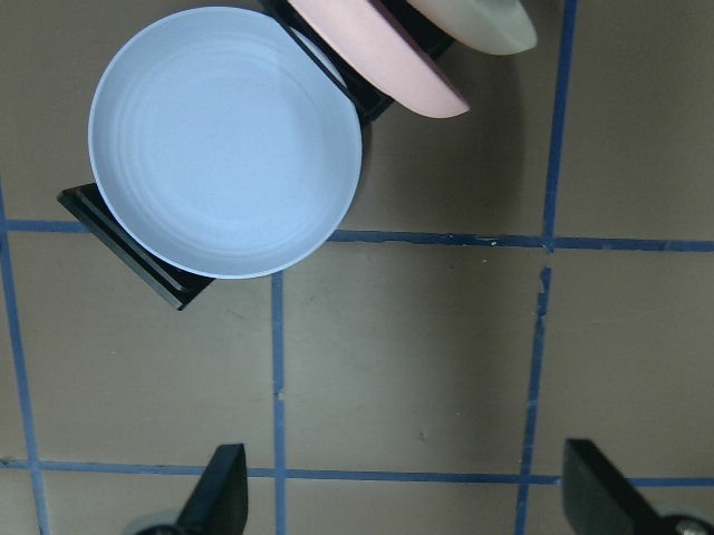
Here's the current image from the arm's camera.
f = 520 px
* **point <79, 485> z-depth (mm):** 512
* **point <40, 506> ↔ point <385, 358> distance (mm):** 381
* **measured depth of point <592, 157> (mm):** 440
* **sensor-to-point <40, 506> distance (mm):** 518
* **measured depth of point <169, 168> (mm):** 420
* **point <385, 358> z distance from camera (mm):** 482
